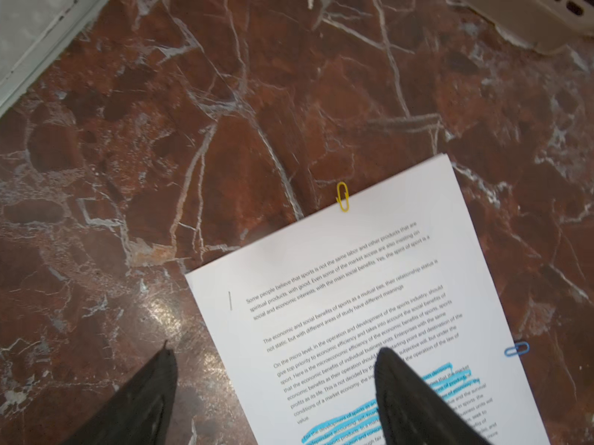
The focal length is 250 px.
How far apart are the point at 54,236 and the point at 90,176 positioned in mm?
47

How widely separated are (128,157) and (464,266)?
262 mm

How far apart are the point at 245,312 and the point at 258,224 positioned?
2.44 inches

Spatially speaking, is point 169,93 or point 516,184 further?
point 516,184

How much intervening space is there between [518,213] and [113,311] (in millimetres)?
314

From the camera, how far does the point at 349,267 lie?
193mm

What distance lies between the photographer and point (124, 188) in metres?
0.166

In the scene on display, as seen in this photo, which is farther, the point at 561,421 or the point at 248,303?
the point at 561,421

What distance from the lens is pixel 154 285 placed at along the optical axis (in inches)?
6.77

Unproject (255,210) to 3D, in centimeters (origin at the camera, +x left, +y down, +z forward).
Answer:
(3.1, -0.8, 18.1)

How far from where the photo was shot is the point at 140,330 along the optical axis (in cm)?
17.1

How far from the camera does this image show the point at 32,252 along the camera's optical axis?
158mm

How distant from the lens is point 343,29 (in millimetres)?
186

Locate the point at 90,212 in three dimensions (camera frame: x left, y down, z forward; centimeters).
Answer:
(14.7, -0.6, 16.3)

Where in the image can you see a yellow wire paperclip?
[342,195]

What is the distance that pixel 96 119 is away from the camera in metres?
0.162

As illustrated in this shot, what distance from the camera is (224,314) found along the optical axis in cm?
18.0
